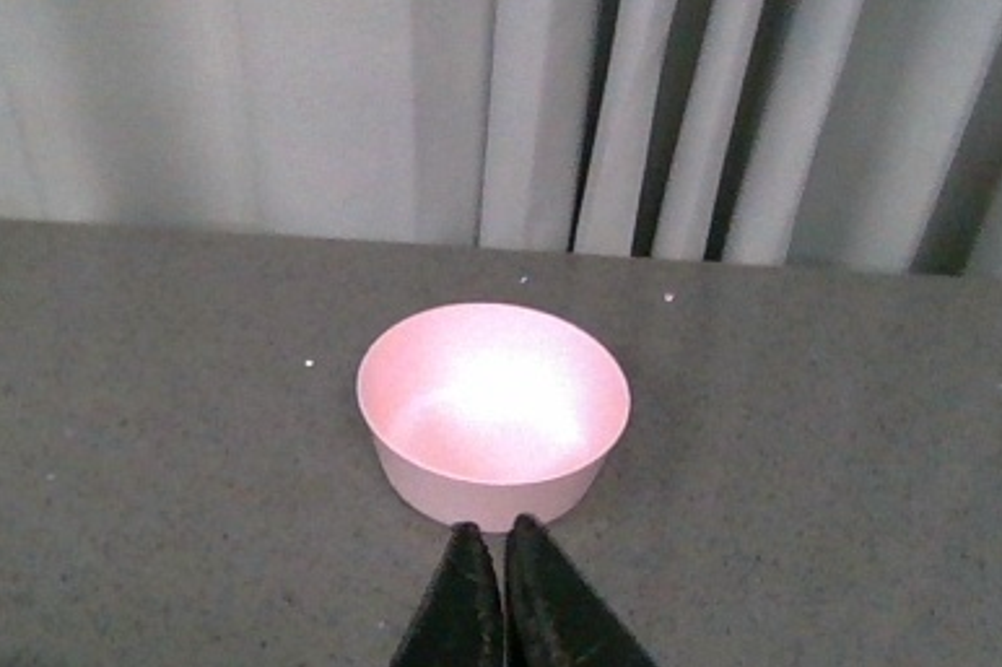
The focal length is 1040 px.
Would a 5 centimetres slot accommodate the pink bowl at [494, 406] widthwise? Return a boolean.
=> false
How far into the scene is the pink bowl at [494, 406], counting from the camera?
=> The pink bowl at [494, 406] sits about 50.3 centimetres away.
